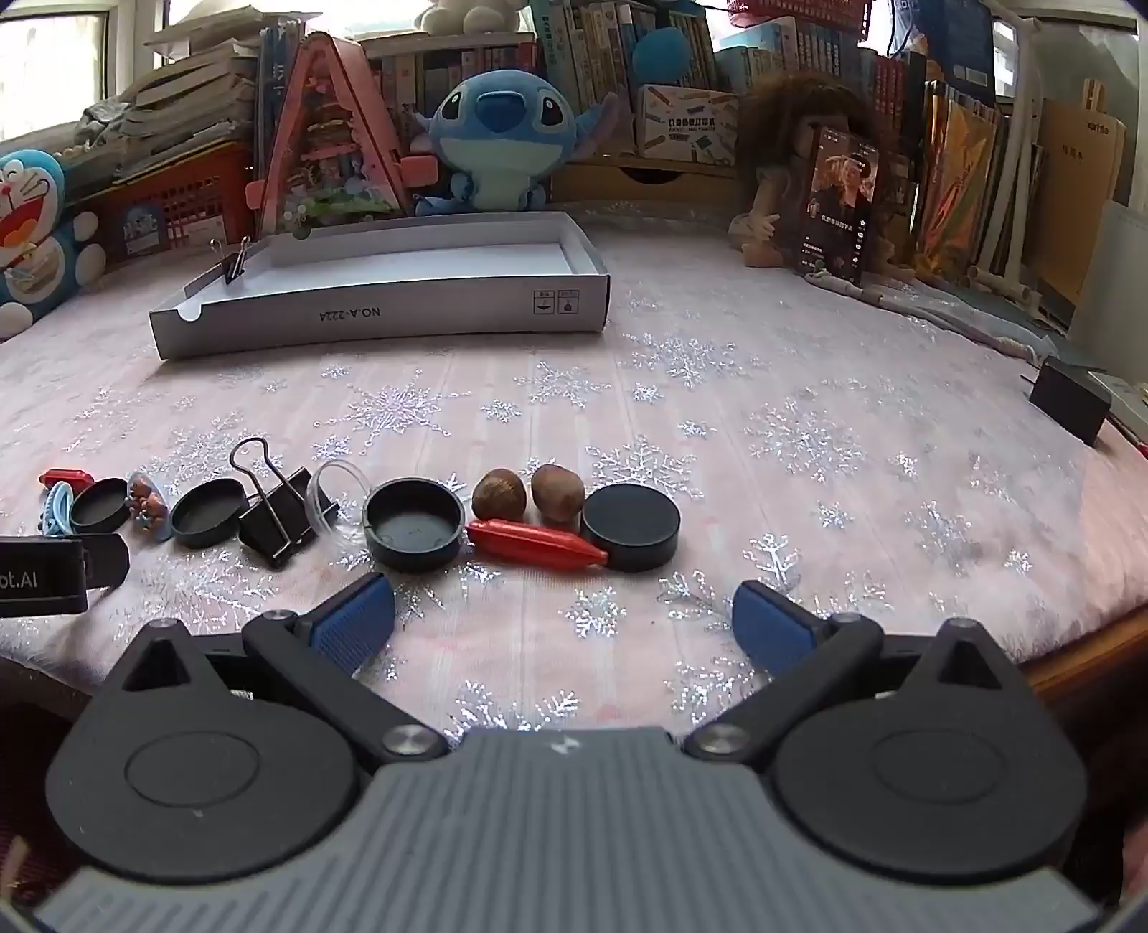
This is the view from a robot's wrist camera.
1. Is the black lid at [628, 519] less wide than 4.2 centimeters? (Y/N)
Y
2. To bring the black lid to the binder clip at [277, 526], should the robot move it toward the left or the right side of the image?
left
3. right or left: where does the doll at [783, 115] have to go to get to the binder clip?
left
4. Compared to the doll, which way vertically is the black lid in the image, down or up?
down
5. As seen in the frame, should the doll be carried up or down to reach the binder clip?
down
